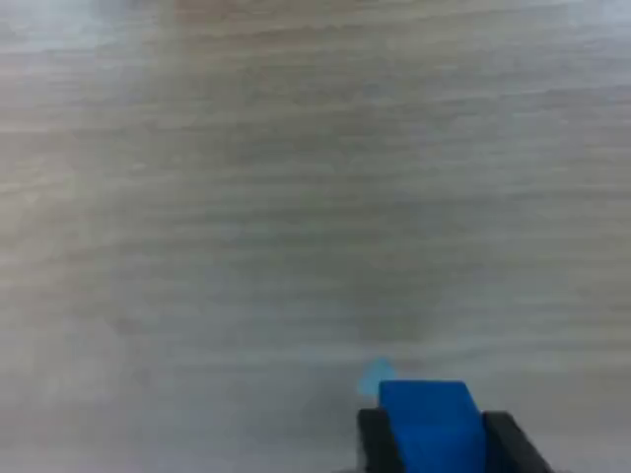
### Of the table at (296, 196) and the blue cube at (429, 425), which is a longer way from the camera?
The table

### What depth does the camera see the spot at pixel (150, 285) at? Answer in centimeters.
19.9 centimeters

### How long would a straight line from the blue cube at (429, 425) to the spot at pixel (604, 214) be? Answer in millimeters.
93 millimeters

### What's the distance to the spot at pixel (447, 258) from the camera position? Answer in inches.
7.7 inches

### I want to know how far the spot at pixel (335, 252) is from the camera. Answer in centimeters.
19.6 centimeters

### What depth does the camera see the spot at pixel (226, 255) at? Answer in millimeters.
196 millimeters

